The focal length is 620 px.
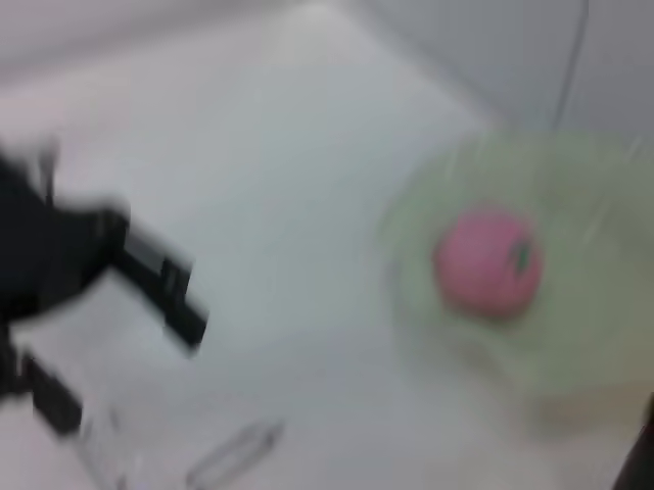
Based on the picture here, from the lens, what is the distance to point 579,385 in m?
0.375

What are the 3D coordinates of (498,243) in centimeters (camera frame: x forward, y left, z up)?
(37.9, -10.0, 0.2)

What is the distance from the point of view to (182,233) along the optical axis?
0.490 meters

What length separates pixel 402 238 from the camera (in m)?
0.391

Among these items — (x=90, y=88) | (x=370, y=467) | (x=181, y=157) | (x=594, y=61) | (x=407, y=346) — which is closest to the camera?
(x=370, y=467)

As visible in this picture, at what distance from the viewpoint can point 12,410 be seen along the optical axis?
387 millimetres

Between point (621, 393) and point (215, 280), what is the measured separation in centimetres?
27.8

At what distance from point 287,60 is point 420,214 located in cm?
32.6

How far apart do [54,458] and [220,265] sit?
0.167 meters

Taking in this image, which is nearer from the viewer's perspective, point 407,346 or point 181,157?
point 407,346

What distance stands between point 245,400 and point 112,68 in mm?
447

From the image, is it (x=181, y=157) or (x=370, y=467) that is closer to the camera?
(x=370, y=467)

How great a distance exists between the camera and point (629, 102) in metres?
0.440

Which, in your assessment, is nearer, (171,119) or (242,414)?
(242,414)

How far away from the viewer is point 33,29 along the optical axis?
26.34 inches

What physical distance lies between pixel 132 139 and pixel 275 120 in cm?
13.4

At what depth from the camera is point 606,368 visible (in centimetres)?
37.7

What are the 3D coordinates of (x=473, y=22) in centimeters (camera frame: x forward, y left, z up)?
(56.2, -12.6, 20.2)

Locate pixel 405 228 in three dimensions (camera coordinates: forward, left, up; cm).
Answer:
(39.9, -4.6, 1.2)

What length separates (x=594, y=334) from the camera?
397 millimetres

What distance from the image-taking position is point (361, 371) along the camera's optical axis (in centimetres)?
39.2

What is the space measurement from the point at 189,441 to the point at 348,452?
0.308 feet

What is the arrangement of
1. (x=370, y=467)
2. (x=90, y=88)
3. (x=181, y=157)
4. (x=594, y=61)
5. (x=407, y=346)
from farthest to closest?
(x=90, y=88), (x=181, y=157), (x=594, y=61), (x=407, y=346), (x=370, y=467)
